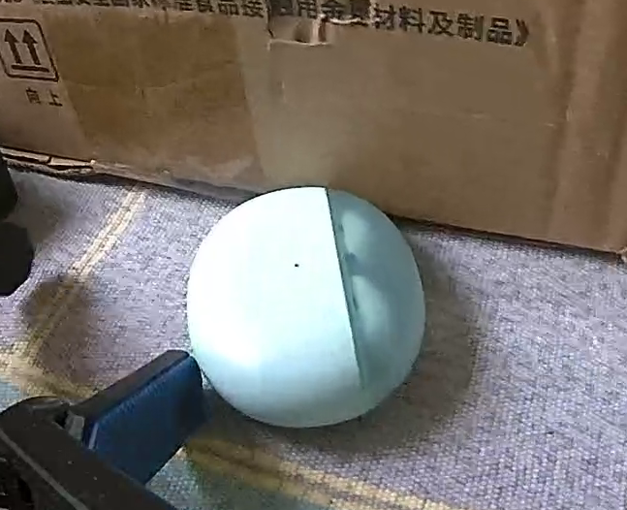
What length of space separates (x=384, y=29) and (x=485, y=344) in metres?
0.072

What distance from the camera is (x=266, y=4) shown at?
0.456 ft

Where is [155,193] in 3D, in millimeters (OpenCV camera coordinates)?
(-45, -17, 200)

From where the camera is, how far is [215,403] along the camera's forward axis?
15.6 cm

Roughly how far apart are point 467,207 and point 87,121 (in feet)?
0.335

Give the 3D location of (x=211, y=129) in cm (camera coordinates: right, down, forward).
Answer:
(-2.5, -3.0, 17.2)

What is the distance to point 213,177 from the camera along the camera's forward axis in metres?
0.185

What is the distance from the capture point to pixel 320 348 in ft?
0.416

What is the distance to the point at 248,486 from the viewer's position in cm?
14.3

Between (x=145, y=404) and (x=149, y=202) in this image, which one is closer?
(x=145, y=404)

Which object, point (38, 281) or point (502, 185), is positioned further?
point (38, 281)

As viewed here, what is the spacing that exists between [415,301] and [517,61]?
5.1cm

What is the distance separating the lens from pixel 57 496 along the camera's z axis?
7.5cm

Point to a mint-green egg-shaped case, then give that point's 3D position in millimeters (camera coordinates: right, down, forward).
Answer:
(301, 306), at (-2, 9, 128)

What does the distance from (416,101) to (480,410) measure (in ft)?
0.218

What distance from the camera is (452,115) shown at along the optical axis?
14.5 cm

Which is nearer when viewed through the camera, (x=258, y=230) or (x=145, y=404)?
(x=145, y=404)

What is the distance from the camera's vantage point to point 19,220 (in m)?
0.199
